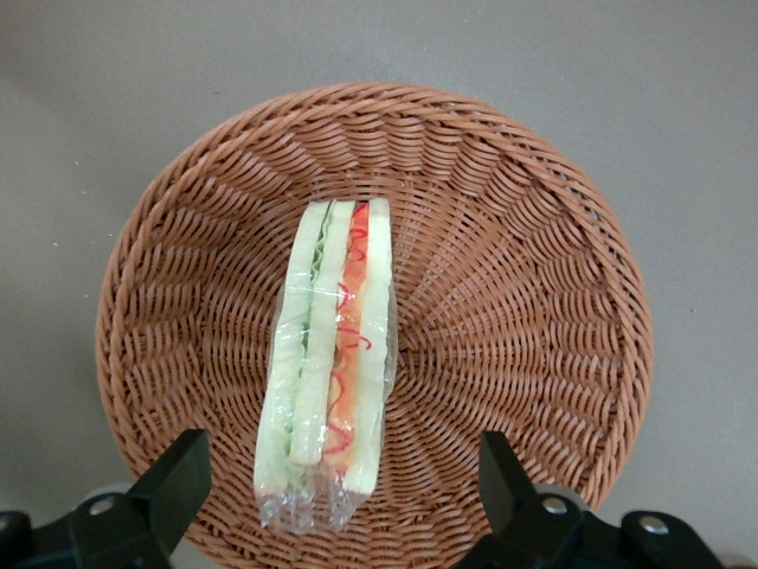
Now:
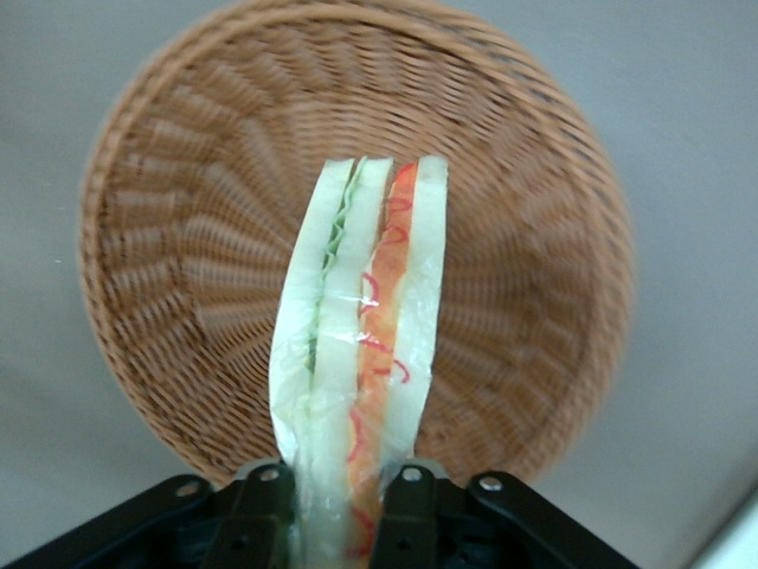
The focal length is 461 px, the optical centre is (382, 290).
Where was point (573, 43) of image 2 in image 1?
[625, 204]
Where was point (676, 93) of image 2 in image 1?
[690, 269]
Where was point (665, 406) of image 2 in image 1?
hidden
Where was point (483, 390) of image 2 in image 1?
[468, 483]
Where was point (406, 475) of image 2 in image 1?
on the gripper
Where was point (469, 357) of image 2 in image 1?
[464, 449]
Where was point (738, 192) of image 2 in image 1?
[714, 361]
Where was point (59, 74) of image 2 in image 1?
[138, 65]
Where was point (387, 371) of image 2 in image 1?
moved
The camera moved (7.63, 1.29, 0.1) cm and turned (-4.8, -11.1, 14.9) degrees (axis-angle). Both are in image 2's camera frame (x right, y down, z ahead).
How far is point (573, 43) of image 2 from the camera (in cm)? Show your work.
Same point in image 1: (625, 204)
Lens distortion: small
Without the rotation = (625, 204) rotated by (4.8, 11.1, -14.9) degrees = (719, 67)
Shift in x = 719 - 573 = 146 px
Pixels from centre = 719 - 382 = 337 px
Depth = (focal length * move right - pixels from centre * move ahead) / shift = (461 * 7.63 - 337 * 0.1) / 146 = (3517.43 - 33.7) / 146 = 3483.73 / 146 = 23.9 cm
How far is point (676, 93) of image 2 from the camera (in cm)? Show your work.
Same point in image 1: (690, 269)
Lens distortion: small
Without the rotation = (690, 269) rotated by (4.8, 11.1, -14.9) degrees = (821, 117)
Shift in x = 821 - 676 = 145 px
Pixels from centre = 821 - 382 = 439 px
Depth = (focal length * move right - pixels from centre * move ahead) / shift = (461 * 7.63 - 439 * 0.1) / 145 = (3517.43 - 43.9) / 145 = 3473.53 / 145 = 24.0 cm
